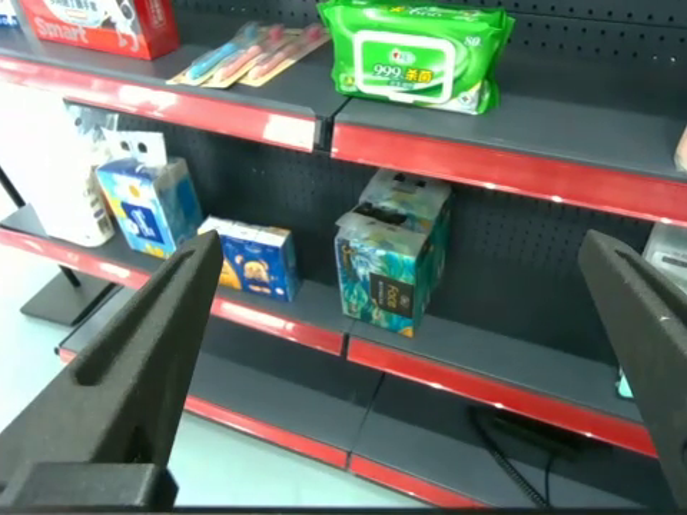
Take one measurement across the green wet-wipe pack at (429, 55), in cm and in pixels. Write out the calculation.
Physical size ≈ 17.8 cm
Edge pixels: (334, 47), (494, 62)
Size in the image = √((494 − 334)² + (62 − 47)²) = 161 px
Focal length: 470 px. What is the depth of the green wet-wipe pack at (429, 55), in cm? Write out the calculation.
Distance = focal length × physical size ÷ size in the image = 470 × 17.8 ÷ 161 = 52.0 cm
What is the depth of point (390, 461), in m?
0.975
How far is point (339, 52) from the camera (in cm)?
53.6
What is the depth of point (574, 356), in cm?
77.1
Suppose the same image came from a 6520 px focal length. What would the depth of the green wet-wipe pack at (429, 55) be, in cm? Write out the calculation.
Distance = focal length × physical size ÷ size in the image = 6520 × 17.8 ÷ 161 = 720.8 cm
